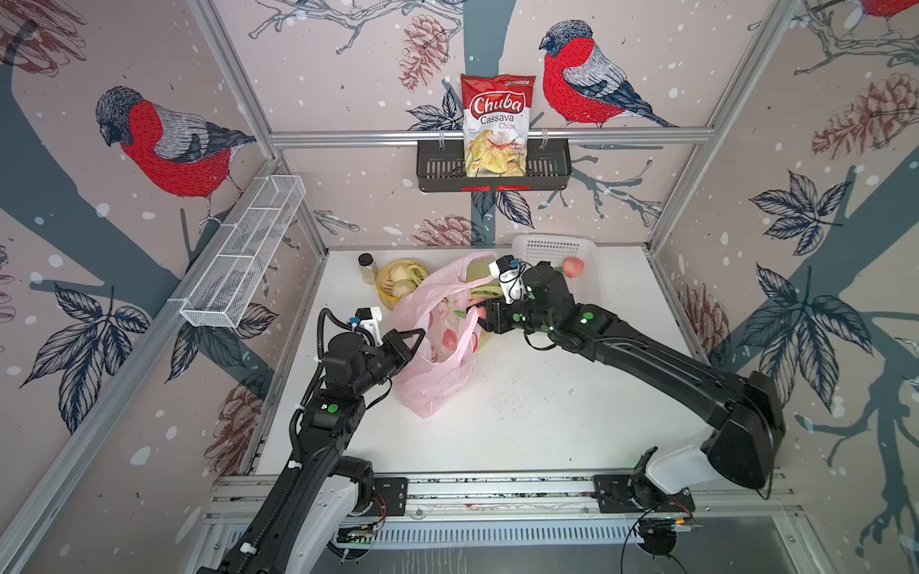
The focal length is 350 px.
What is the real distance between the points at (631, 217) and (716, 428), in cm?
89.9
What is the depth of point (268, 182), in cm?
90.7
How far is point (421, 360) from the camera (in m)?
0.71
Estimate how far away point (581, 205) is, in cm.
118.1
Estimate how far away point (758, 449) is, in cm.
40.8
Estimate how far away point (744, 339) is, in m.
0.88
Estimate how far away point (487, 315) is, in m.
0.68
